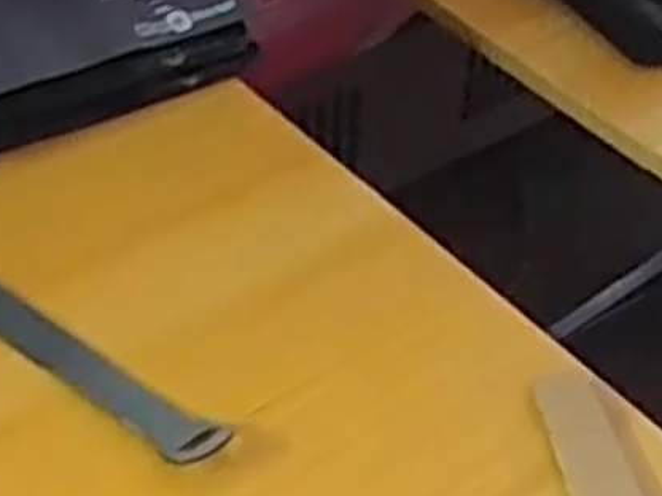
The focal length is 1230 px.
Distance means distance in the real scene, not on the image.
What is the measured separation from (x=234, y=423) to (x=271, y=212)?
4.35 inches

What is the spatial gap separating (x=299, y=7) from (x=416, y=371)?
468mm

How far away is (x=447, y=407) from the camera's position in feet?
1.572

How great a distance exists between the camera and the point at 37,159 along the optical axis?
57.9 cm

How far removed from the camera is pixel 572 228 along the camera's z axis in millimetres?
1285

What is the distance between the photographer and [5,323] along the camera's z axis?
0.510m

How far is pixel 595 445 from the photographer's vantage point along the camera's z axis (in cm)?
47.5

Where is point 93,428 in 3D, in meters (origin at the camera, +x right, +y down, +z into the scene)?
(-0.090, 0.069, 0.471)

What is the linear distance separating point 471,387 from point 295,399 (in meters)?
0.071

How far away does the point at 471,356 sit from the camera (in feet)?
1.650

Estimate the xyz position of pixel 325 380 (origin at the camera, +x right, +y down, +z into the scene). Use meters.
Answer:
(-0.002, 0.053, 0.490)

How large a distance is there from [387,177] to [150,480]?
92.4 cm

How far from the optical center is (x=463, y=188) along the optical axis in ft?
4.406

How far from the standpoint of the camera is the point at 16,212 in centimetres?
56.4

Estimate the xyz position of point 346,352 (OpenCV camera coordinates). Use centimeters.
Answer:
(0.7, 4.3, 50.1)

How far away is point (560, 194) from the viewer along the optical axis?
4.208 ft
